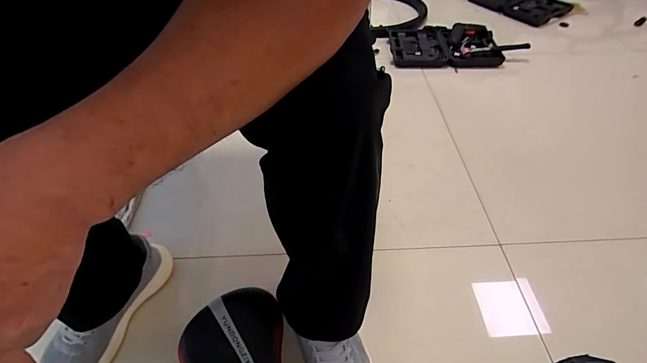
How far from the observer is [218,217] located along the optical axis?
939 millimetres

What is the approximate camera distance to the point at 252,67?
0.206 metres

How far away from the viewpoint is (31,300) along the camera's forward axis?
19.6cm

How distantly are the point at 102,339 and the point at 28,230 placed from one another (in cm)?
52.9

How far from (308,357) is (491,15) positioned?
5.090 feet

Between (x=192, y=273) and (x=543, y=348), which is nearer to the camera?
(x=543, y=348)

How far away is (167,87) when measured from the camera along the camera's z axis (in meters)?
0.191

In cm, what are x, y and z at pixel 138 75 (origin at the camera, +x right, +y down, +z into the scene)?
(-9.8, -5.6, 19.0)

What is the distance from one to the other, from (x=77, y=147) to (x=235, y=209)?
78.0 cm

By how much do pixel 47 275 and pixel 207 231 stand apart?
748mm

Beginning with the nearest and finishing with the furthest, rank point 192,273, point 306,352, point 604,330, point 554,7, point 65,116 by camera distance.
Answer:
point 65,116 → point 306,352 → point 604,330 → point 192,273 → point 554,7

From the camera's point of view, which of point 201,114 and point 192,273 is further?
point 192,273

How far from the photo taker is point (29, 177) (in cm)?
17.2

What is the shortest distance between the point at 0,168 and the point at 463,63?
4.436 feet

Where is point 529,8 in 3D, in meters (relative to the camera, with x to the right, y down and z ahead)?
(0.886, -0.745, 1.548)

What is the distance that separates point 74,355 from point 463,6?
1.854m

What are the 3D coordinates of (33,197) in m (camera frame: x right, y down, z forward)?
(-0.140, 0.008, 0.173)

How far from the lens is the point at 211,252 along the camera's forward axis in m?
0.911

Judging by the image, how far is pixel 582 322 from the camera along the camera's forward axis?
2.609ft

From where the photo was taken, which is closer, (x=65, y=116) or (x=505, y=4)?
(x=65, y=116)

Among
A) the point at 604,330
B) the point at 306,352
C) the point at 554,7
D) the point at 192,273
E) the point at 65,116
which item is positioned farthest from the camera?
the point at 554,7

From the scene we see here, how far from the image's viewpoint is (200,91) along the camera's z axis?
0.199 meters

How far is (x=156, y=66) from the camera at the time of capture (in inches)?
7.56
